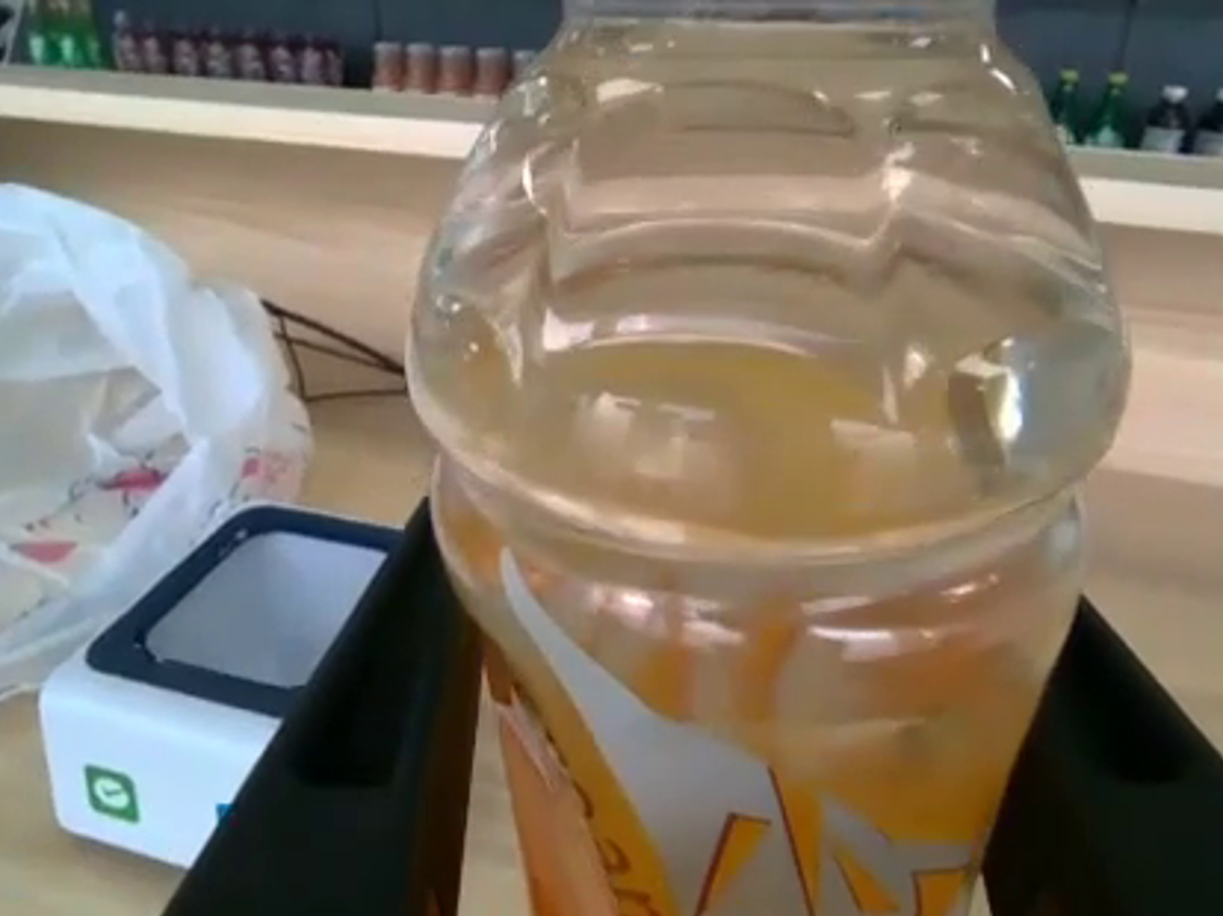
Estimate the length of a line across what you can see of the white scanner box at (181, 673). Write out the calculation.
Physical span ≈ 13.0 cm
Endpoints: (80, 836), (288, 505)
Span in pixels = √((288 - 80)² + (836 - 505)²) = 391 px
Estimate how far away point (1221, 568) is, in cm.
47.4
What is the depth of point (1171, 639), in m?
0.426
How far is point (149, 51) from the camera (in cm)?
188.0
